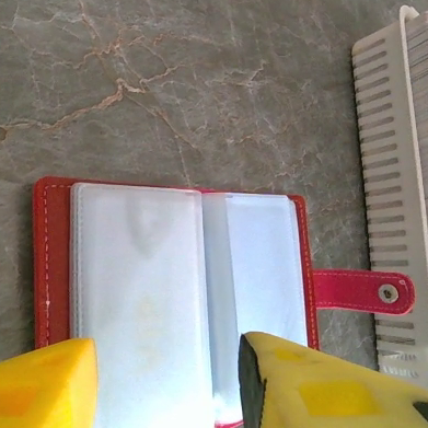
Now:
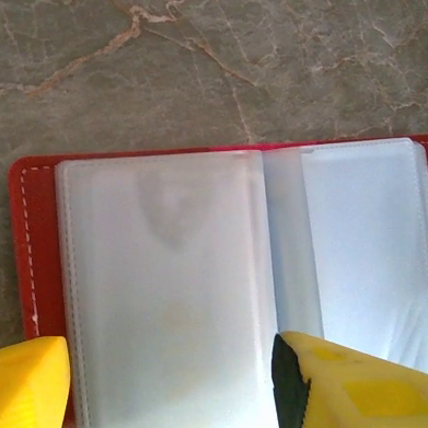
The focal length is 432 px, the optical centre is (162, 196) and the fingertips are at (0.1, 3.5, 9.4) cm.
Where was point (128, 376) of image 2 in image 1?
[113, 352]
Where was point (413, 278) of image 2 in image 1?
[288, 295]
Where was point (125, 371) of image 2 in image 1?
[110, 348]
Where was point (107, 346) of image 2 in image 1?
[100, 328]
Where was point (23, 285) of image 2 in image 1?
[39, 276]
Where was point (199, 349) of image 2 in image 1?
[160, 335]
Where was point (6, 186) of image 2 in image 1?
[25, 198]
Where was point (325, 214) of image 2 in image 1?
[239, 242]
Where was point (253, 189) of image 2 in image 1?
[197, 219]
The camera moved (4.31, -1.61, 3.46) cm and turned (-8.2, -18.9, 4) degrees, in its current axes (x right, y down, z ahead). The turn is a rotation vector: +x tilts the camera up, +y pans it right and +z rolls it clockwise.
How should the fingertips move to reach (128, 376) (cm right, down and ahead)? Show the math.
Same point in image 1: (113, 352)
Lens distortion: small
Corrected for the turn = (113, 352) rotated by (8.2, 18.9, -4) degrees = (265, 285)
Parallax in x = 265 - 128 = 137 px
Pixels from centre = 265 - 162 = 103 px
Depth = (focal length · move right - pixels from centre · move ahead) / parallax = (432 · 4.31 - 103 · 3.46) / 137 = (1861.92 - 356.38) / 137 = 1505.54 / 137 = 11.0 cm
Right of the camera = (x - centre x) · depth / focal length = (128 - 162) · 11.0 / 432 = -0.9 cm
Down from the camera = (y - centre y) · depth / focal length = (376 - 196) · 11.0 / 432 = 4.6 cm
From the fingertips = (right, down, depth) - fingertips = (-0.9, 4.6, 11.0) - (0.1, 3.5, 9.4) = (-1.0, 1.1, 1.6) cm
If I closed now, would that point be between the fingertips? maybe
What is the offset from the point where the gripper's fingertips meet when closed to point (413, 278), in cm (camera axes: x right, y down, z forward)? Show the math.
Same point in image 1: (288, 295)
Lens distortion: small
Corrected for the turn = (288, 295) rotated by (8.2, 18.9, -4) degrees = (467, 227)
Parallax in x = 467 - 413 = 54 px
Pixels from centre = 467 - 162 = 305 px
Depth = (focal length · move right - pixels from centre · move ahead) / parallax = (432 · 4.31 - 305 · 3.46) / 54 = (1861.92 - 1055.3) / 54 = 806.62 / 54 = 14.9 cm
Right of the camera = (x - centre x) · depth / focal length = (413 - 162) · 14.9 / 432 = 8.7 cm
Down from the camera = (y - centre y) · depth / focal length = (278 - 196) · 14.9 / 432 = 2.8 cm
From the fingertips = (right, down, depth) - fingertips = (8.7, 2.8, 14.9) - (0.1, 3.5, 9.4) = (8.6, -0.7, 5.5) cm
If I closed now, would that point be between the fingertips? no
